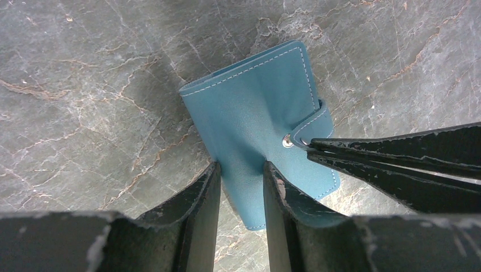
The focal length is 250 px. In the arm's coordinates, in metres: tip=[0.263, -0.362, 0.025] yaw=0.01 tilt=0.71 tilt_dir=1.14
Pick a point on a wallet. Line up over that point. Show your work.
Wallet: pixel (259, 113)
Going straight down, the gripper lands at: (241, 167)
Error right in the image ≈ 0.007 m
Error up in the image ≈ 0.035 m
Image right, in the arm's axes = (cos(yaw), sin(yaw)) = (cos(0.01), sin(0.01)) = (1.000, 0.010)
Image up, in the arm's axes = (-sin(yaw), cos(yaw)) = (-0.010, 1.000)
Move = error right × image right + error up × image up = 0.007 × (1.000, 0.010) + 0.035 × (-0.010, 1.000) = (0.007, 0.035) m
Target = tip + move = (0.263, -0.362) + (0.007, 0.035) = (0.270, -0.327) m
Distance to move = √(0.007² + 0.035²) = 0.036 m
Already lined up (within 0.02 m)? 0.036 ≥ 0.02, so no
